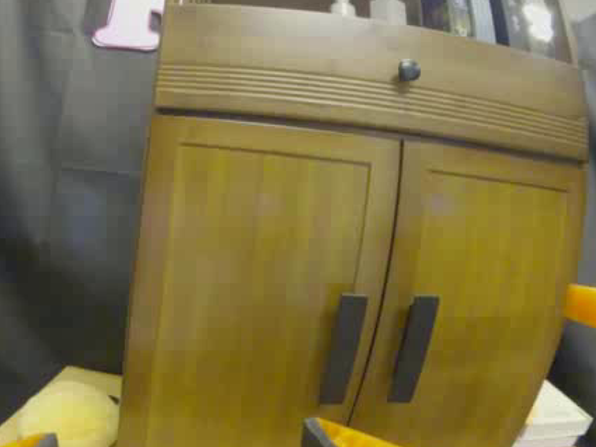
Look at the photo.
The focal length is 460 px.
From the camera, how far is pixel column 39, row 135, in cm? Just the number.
68.1
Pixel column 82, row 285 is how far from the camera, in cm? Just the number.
71.0
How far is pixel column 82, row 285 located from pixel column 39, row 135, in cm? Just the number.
31.8
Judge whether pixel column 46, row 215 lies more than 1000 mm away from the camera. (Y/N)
N.
